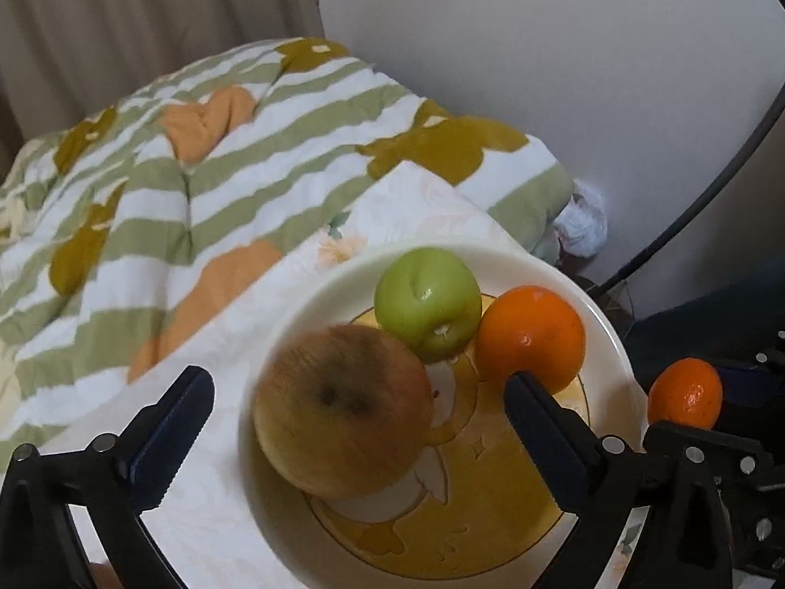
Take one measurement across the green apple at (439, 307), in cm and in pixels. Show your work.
True span: about 5.3 cm
Edges: (388, 268), (475, 335)
Span in pixels = sqrt((475 - 388)^2 + (335 - 268)^2) = 110 px
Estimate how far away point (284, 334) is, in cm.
15.9
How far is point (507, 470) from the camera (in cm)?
14.3
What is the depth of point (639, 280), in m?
0.551
